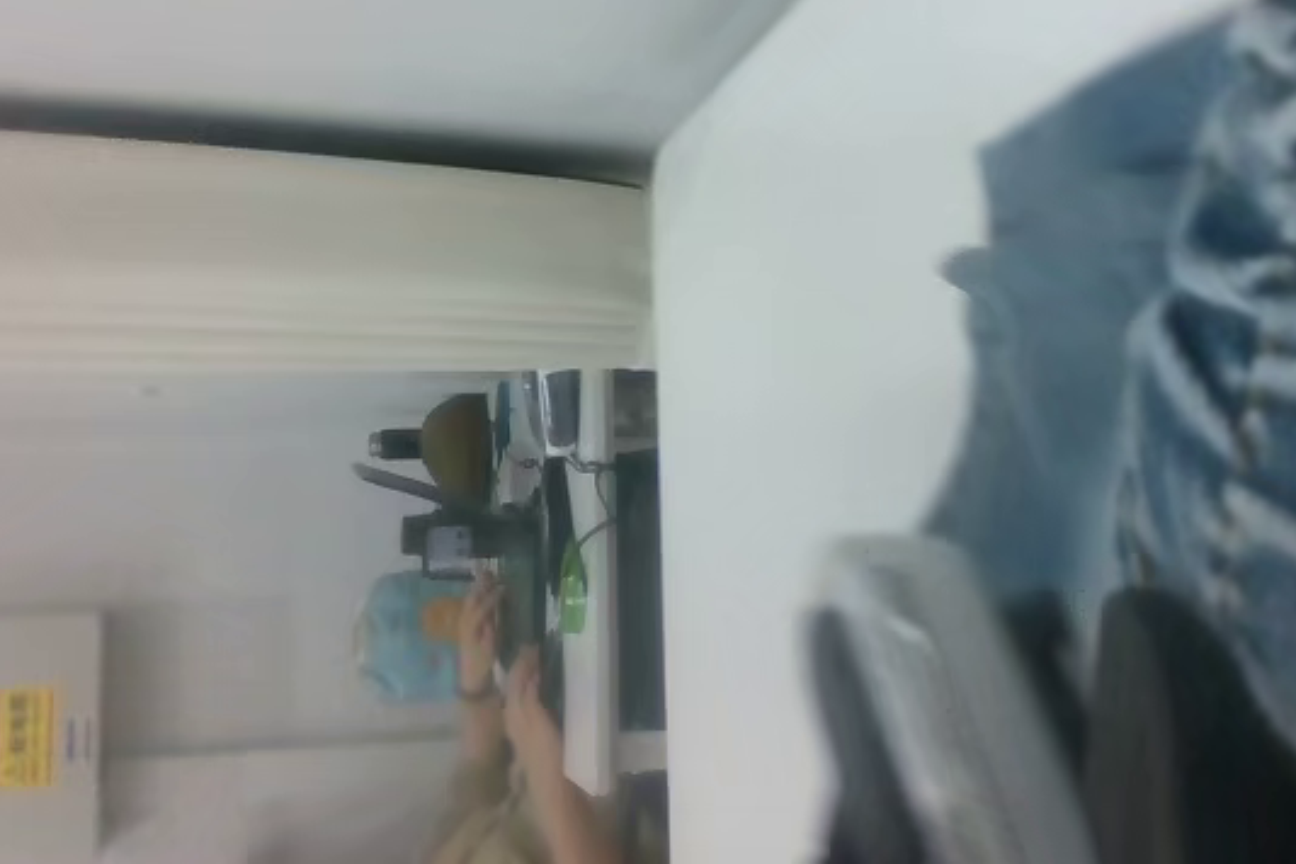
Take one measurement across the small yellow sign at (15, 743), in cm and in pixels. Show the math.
Actual size ≈ 22.6 cm
Endpoints: (15, 690), (15, 787)
Apparent size = 787 − 690 = 97 px
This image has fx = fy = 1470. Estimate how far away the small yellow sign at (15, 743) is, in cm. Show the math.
Depth = focal length × actual size / apparent size = 1470 × 22.6 / 97 = 342.5 cm
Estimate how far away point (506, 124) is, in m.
1.111
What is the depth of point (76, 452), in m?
3.561
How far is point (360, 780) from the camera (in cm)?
352.5
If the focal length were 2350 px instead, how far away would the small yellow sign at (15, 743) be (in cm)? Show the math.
Depth = focal length × actual size / apparent size = 2350 × 22.6 / 97 = 547.5 cm
